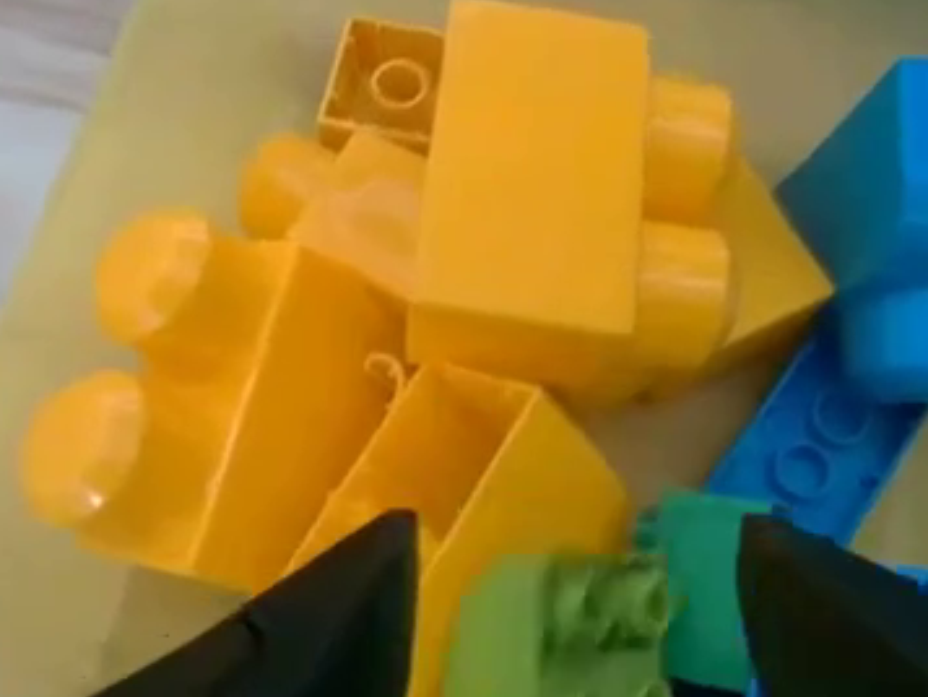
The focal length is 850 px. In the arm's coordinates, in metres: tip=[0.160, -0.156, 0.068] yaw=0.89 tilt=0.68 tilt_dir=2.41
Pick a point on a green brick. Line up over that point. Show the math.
Green brick: pixel (554, 685)
Going straight down, the gripper lands at: (568, 568)
Offset right in the picture ≈ -0.002 m
Offset up in the picture ≈ -0.017 m
Picture right, in the arm's axes = (cos(yaw), sin(yaw)) = (cos(0.89), sin(0.89)) = (0.629, 0.777)
Picture up, in the arm's axes = (-sin(yaw), cos(yaw)) = (-0.777, 0.629)
Move = offset right × picture right + offset up × picture up = -0.002 × (0.629, 0.777) + (-0.017) × (-0.777, 0.629) = (0.012, -0.012) m
Target = tip + move = (0.160, -0.156) + (0.012, -0.012) = (0.172, -0.168) m
Length of the move = √(0.012² + (-0.012)²) = 0.017 m
Lined up to begin with (within 0.02 m)? 0.017 < 0.02, so yes
